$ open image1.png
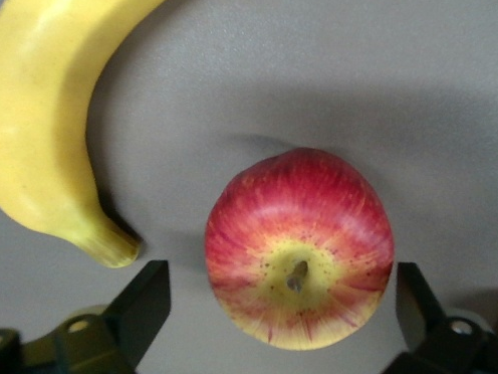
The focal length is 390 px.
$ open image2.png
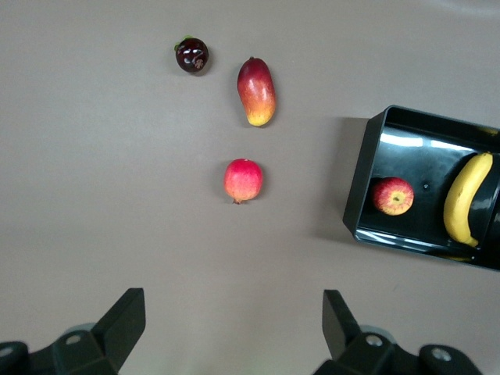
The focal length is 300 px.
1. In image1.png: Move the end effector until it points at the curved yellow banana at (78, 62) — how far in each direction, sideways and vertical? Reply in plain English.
81 millimeters left and 92 millimeters up in the gripper's own frame.
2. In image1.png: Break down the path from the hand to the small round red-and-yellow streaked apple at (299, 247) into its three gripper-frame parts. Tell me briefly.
You'd move 8 millimeters right, 29 millimeters up and 33 millimeters back.
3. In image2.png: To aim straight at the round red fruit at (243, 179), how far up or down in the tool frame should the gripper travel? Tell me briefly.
Estimate: 48 millimeters up.
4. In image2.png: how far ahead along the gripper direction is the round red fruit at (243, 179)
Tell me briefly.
Approx. 393 millimeters.
